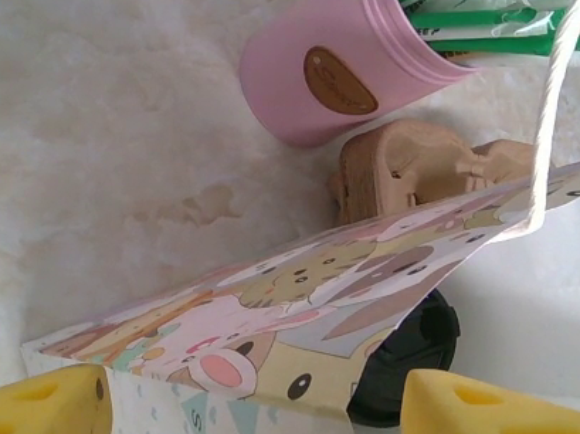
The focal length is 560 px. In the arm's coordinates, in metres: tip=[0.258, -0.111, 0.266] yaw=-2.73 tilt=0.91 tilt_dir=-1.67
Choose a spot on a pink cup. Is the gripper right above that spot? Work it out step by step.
Pink cup: at (339, 61)
Where the gripper would land: (257, 394)
Offset right in the picture ≈ 0.149 m
Offset up in the picture ≈ 0.182 m
Picture right, in the arm's axes = (cos(yaw), sin(yaw)) = (cos(-2.73), sin(-2.73)) = (-0.916, -0.400)
Picture up, in the arm's axes = (-sin(yaw), cos(yaw)) = (0.400, -0.916)
Move = offset right · picture right + offset up · picture up = 0.149 · (-0.916, -0.400) + 0.182 · (0.400, -0.916) = (-0.064, -0.226) m
Goal = tip + move = (0.258, -0.111) + (-0.064, -0.226) = (0.194, -0.337) m
Length of the move = √((-0.064)² + (-0.226)²) = 0.235 m
Lined up (within 0.02 m)? 0.235 ≥ 0.02, so no
